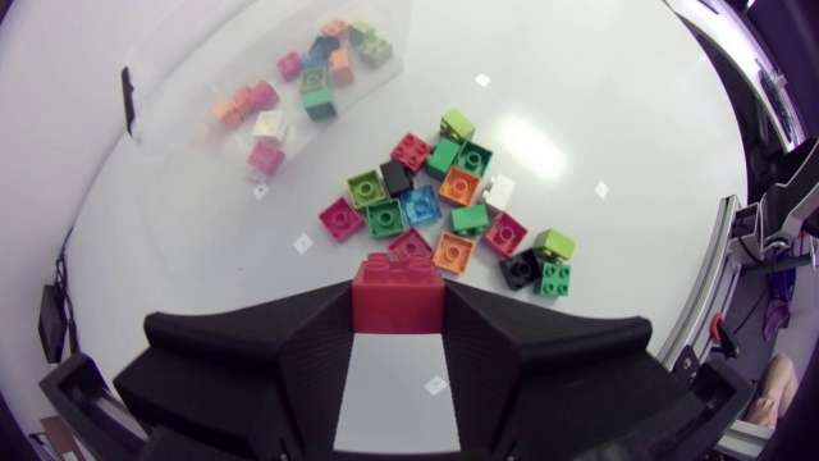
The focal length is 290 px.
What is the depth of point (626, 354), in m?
0.037
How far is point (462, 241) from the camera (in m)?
0.257
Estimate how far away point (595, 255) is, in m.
0.262
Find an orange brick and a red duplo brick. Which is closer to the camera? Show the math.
Orange brick: pixel (453, 251), depth ≈ 25.9 cm
Red duplo brick: pixel (397, 286), depth ≈ 9.8 cm
Comparison: 9.8 < 25.9
Answer: red duplo brick
